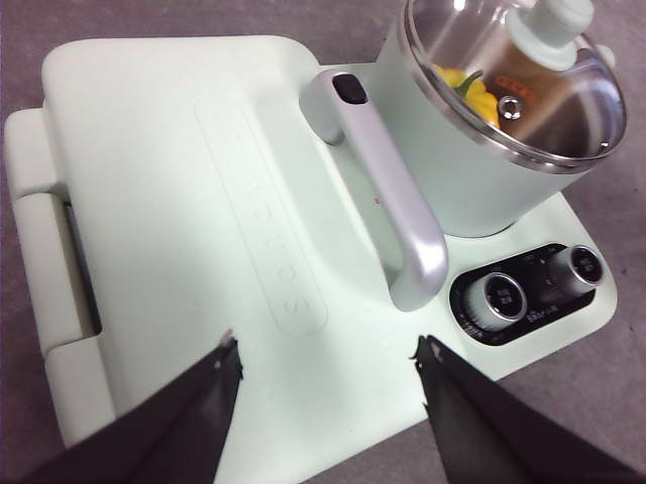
Which one is more distant from the lens: the point at (x=546, y=375) or the point at (x=300, y=316)?
Answer:
My answer is the point at (x=546, y=375).
Need depth of the point at (x=110, y=61) from the camera.
Answer:
The depth is 9.9 in.
From where this photo was taken, how far away is the point at (x=180, y=219)?
Answer:
It's 8.8 in away.
In the actual world, the point at (x=546, y=375) is how far from the point at (x=41, y=111)?
Answer:
Approximately 15.1 in.
How far away does the point at (x=247, y=415) sit from the point where this was shot?
Answer:
Looks like 7.7 in.
Please give distance of the point at (x=180, y=219) from the point at (x=110, y=61).
Answer:
Somewhere around 4.1 in.
distance from the point at (x=300, y=316) to the point at (x=86, y=120)?
Answer:
I'd say 5.8 in.
Estimate the camera's range to the point at (x=41, y=111).
Answer:
Estimated at 9.3 in.
